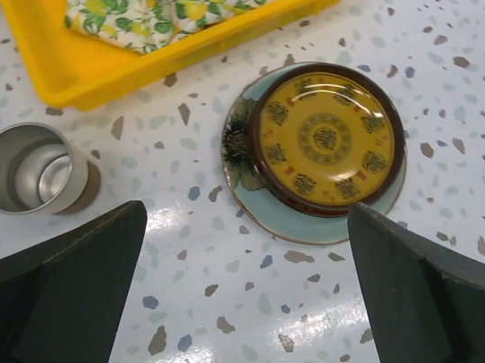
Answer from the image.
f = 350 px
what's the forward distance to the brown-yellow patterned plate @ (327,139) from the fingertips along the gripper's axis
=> 16 centimetres
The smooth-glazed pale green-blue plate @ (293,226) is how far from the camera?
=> 35 centimetres
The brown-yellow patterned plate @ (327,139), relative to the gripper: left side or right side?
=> right
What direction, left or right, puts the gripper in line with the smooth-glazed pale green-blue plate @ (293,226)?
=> right
